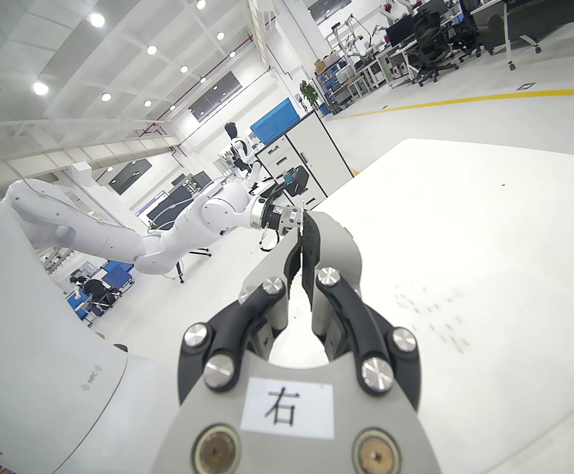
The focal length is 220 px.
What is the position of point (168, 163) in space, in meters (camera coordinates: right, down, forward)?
(-3.523, -1.766, 5.958)

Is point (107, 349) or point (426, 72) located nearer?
point (107, 349)

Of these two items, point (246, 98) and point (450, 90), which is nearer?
point (450, 90)

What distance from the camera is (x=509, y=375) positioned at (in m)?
0.18

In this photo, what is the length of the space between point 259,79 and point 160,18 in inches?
120.54

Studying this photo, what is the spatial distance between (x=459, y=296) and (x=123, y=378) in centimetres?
51.9

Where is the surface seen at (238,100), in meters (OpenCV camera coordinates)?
(-1.521, -3.523, 5.946)

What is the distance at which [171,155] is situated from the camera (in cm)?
599.1

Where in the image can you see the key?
(304, 208)

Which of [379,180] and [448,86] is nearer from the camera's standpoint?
[379,180]

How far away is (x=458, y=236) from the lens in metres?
0.32

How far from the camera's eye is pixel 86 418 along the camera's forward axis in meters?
0.25

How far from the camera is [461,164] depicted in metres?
0.43

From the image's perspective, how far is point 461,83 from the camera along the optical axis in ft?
8.68

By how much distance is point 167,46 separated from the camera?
12.874 feet

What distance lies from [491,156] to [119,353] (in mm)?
784

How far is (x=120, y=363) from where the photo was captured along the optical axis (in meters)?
0.34

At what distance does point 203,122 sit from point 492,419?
23.298ft
